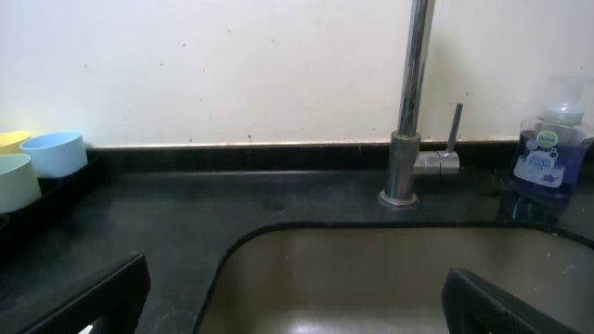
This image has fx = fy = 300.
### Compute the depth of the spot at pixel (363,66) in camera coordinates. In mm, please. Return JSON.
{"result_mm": 441}

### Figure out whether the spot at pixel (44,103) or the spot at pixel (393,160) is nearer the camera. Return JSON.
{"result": "spot at pixel (393,160)"}

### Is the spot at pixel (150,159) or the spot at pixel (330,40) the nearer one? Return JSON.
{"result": "spot at pixel (330,40)"}

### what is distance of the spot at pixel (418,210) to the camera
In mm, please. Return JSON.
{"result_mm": 391}

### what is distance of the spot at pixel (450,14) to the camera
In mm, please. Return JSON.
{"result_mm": 414}

